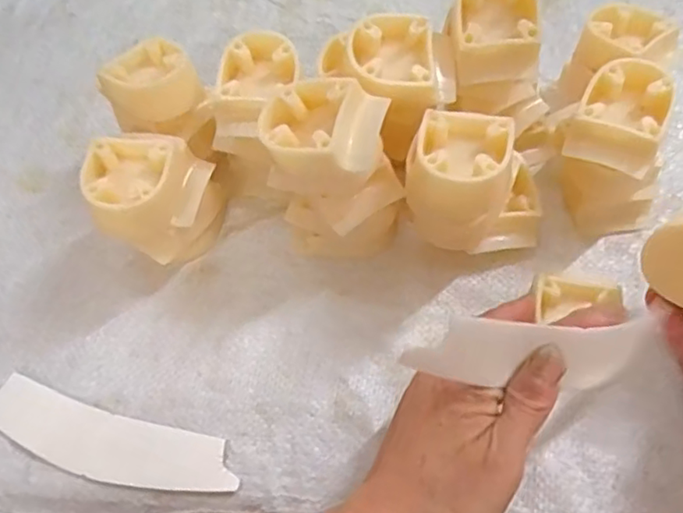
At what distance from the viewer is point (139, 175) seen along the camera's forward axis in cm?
33.3

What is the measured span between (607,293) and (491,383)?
4.65 inches

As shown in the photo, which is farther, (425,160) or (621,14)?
(621,14)

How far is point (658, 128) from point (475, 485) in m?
0.207

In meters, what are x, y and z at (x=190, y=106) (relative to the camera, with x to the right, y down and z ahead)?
(-0.090, -0.089, 0.366)

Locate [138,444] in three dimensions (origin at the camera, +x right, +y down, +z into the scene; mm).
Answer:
(-109, 101, 320)

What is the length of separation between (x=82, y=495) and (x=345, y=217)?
20.1 cm

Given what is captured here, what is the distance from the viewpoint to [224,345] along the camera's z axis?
346 millimetres

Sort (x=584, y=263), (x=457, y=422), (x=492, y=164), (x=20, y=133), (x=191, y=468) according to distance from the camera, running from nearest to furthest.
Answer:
(x=457, y=422), (x=492, y=164), (x=191, y=468), (x=584, y=263), (x=20, y=133)

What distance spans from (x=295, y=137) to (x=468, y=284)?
0.440 ft

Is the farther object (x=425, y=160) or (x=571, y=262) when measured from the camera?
(x=571, y=262)

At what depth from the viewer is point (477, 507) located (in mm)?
232

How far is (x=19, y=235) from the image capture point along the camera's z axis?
15.57 inches

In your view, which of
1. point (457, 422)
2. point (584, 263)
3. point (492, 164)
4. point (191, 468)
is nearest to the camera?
point (457, 422)

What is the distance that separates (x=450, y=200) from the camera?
11.28 inches

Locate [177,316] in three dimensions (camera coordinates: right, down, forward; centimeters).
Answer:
(-9.7, 3.6, 35.7)

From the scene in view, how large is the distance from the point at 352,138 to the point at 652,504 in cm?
23.2

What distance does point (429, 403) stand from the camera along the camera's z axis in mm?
255

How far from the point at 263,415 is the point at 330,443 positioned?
4.0 cm

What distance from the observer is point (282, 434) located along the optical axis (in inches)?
12.51

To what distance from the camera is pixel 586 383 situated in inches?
10.62

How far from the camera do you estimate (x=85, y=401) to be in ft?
1.095

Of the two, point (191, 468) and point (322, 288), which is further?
point (322, 288)
